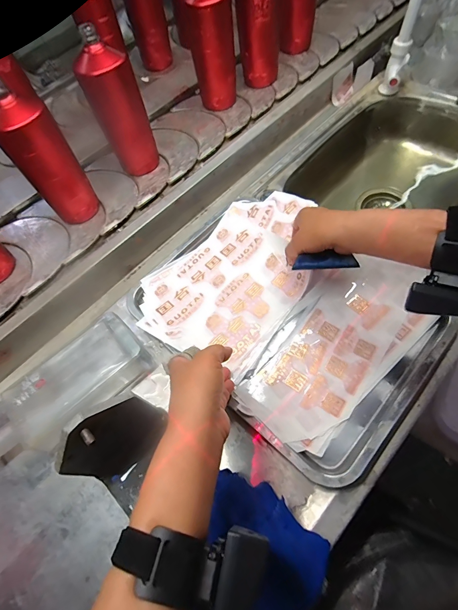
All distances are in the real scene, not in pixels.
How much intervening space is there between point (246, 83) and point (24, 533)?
877 millimetres

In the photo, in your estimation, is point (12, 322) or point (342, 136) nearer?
point (12, 322)

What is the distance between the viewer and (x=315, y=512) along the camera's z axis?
0.335 metres

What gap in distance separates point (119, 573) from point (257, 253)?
41.2 cm

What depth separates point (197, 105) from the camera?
0.704 m

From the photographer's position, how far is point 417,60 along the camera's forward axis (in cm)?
70.4

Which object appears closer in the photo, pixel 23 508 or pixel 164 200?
pixel 23 508

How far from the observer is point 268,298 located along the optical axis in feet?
1.533

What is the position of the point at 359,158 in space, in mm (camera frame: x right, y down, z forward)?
(300, -337, 739)

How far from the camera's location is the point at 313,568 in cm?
27.4

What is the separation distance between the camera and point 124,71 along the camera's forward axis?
0.482 meters

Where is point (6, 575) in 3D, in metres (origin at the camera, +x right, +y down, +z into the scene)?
(-0.245, 0.299, 0.353)

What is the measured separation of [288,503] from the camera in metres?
0.346

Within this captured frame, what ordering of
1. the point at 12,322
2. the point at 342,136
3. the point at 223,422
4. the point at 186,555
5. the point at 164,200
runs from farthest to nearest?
the point at 342,136
the point at 164,200
the point at 12,322
the point at 223,422
the point at 186,555

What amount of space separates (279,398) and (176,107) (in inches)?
26.10

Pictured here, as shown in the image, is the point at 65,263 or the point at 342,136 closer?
the point at 65,263

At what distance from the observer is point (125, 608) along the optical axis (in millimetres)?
185

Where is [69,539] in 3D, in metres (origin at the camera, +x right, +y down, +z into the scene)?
(-0.179, 0.264, 0.361)

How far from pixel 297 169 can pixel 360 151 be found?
227 millimetres

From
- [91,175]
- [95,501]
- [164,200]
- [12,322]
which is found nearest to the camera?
[95,501]

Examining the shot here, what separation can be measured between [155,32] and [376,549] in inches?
40.71

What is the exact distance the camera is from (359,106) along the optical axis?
67.3cm

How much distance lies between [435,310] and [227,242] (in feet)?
1.030
